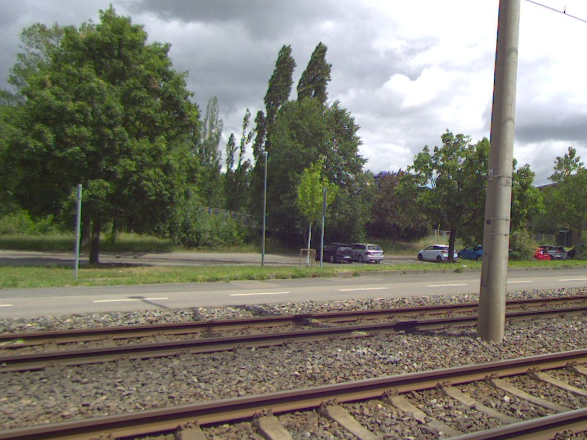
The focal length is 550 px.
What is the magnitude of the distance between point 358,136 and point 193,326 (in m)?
43.6

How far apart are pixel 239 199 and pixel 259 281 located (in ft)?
183

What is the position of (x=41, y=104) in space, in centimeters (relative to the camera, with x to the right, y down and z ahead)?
(-964, -432, 2313)

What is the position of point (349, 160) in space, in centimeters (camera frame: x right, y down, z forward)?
(481, -480, 4583)

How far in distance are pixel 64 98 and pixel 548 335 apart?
21.0 meters

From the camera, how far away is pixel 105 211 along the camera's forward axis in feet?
79.8

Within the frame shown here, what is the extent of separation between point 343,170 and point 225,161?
27360 millimetres

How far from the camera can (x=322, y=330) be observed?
7248mm

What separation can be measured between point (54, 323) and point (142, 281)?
9014 millimetres

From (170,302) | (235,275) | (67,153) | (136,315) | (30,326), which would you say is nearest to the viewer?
(30,326)

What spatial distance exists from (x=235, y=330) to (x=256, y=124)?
60647 millimetres

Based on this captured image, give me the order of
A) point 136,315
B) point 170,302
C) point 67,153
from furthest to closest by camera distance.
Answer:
point 67,153, point 170,302, point 136,315

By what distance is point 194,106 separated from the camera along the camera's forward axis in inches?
1114

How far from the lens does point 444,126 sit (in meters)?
30.5

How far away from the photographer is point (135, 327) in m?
7.80

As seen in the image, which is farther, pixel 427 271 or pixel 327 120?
pixel 327 120

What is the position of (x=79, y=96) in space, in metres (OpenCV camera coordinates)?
(-8.55, -4.78, 23.89)

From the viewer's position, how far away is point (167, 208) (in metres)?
25.7

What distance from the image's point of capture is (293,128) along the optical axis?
151ft

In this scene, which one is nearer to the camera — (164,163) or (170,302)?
(170,302)

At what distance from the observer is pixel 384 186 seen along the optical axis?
51.4 m

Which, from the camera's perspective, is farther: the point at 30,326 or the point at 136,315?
the point at 136,315

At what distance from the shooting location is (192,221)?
144 ft
